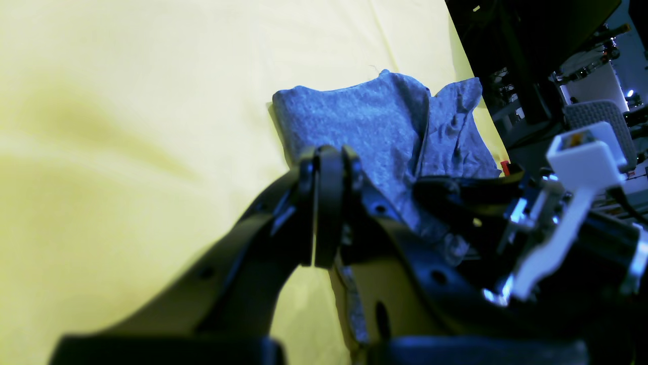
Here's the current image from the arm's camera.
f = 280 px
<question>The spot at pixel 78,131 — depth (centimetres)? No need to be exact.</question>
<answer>14</answer>
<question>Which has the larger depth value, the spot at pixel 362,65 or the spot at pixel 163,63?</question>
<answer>spot at pixel 362,65</answer>
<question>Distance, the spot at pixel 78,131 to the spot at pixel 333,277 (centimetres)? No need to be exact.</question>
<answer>18</answer>
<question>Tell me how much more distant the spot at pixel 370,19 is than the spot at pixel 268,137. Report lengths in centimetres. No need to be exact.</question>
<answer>17</answer>
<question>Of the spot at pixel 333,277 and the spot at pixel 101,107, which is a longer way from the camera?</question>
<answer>spot at pixel 333,277</answer>
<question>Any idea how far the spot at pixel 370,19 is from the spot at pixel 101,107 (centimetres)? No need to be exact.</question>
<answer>35</answer>
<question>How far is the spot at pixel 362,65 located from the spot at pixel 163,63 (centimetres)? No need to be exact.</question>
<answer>23</answer>
